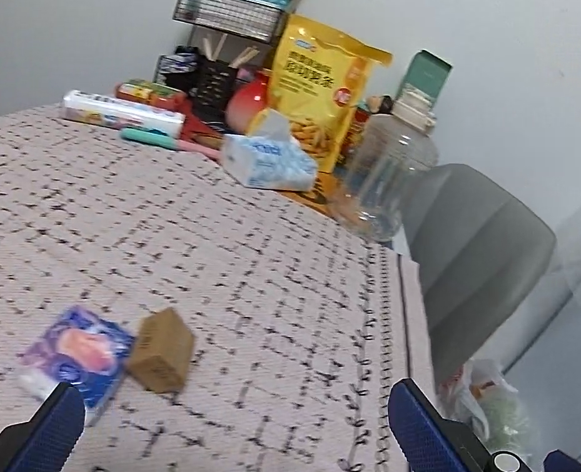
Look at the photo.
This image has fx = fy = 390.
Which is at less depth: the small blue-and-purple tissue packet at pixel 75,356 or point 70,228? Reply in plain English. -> The small blue-and-purple tissue packet at pixel 75,356 is closer.
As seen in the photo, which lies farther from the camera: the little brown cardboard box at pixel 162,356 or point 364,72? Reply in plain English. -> Point 364,72.
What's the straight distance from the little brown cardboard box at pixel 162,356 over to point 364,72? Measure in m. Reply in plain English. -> Roughly 0.644 m.
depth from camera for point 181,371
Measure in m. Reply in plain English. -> Close to 0.214 m.
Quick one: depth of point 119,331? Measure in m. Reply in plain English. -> Its depth is about 0.229 m.
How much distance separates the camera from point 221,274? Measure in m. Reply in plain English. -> 0.357 m, roughly.
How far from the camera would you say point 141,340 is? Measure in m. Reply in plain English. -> Close to 0.222 m.
